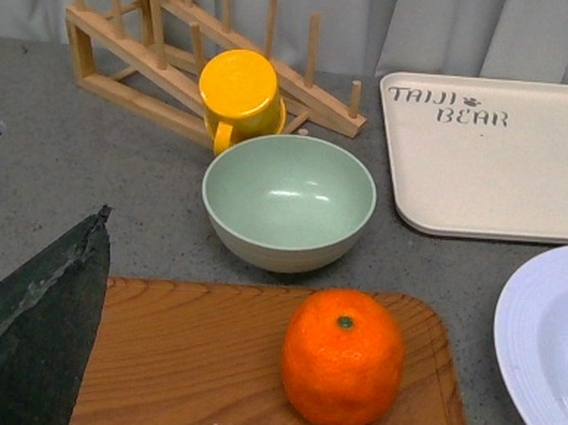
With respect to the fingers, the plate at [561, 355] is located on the right.
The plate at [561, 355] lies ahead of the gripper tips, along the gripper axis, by 0.187 m.
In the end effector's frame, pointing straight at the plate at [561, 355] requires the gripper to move down.
